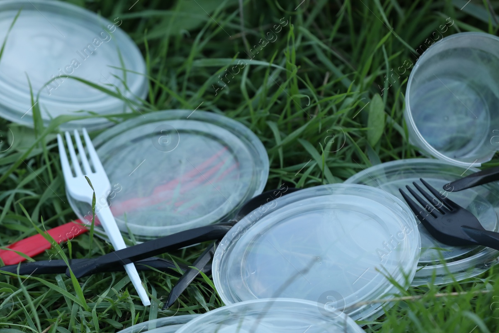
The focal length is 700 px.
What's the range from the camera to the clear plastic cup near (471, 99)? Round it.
Roughly 45 cm
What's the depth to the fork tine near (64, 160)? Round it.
Roughly 46 cm
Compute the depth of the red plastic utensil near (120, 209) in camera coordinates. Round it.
Roughly 45 cm
